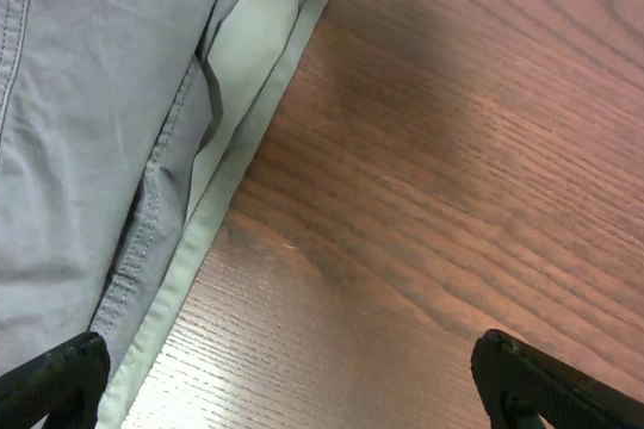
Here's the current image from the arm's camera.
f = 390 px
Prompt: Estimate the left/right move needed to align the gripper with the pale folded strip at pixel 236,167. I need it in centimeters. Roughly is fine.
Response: left by 3

